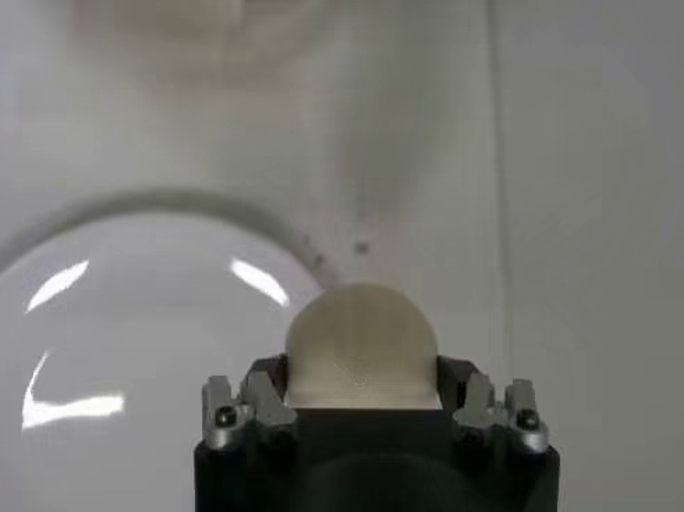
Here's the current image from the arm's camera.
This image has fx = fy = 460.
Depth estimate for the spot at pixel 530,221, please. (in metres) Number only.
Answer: 0.463
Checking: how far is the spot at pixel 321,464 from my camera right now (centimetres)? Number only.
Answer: 13.7
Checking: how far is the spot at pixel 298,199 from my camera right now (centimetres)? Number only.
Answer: 40.7
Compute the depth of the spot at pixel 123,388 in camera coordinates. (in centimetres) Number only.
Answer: 35.9
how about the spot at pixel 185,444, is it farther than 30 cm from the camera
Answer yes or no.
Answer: yes
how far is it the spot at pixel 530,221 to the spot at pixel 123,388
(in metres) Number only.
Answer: 0.404
